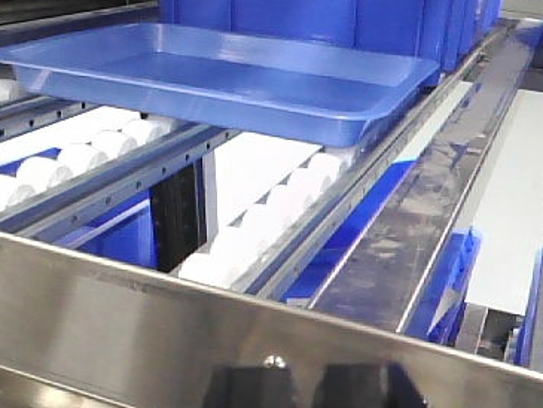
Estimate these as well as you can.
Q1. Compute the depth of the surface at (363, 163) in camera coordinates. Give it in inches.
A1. 21.6in

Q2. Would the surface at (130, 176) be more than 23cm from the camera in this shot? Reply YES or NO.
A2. YES

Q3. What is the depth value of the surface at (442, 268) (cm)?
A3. 34.4cm

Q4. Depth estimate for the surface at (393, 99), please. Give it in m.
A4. 0.552m

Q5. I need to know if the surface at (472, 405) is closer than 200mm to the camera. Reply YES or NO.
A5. NO

